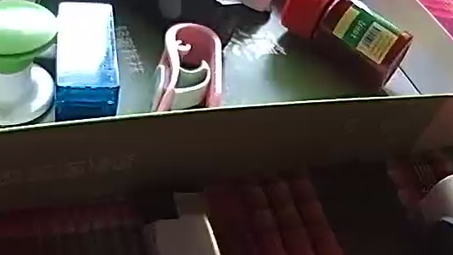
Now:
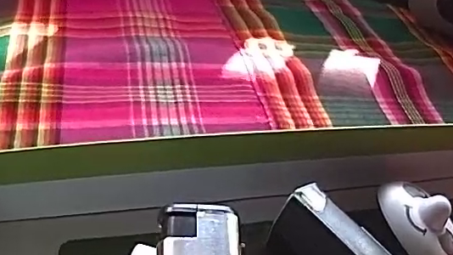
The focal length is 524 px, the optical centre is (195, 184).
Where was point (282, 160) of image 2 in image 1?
out of view
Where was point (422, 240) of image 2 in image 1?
out of view
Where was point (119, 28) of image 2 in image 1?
out of view
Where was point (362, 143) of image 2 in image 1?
out of view
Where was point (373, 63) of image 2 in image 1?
out of view
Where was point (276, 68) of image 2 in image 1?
out of view
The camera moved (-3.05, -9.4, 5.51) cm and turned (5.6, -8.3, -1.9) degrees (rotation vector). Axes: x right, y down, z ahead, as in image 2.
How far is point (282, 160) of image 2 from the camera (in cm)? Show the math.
Match in image 1: out of view, so can't triangulate
Depth ≈ 19.2 cm
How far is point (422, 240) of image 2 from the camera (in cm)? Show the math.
Match in image 1: out of view, so can't triangulate
Depth ≈ 17.6 cm
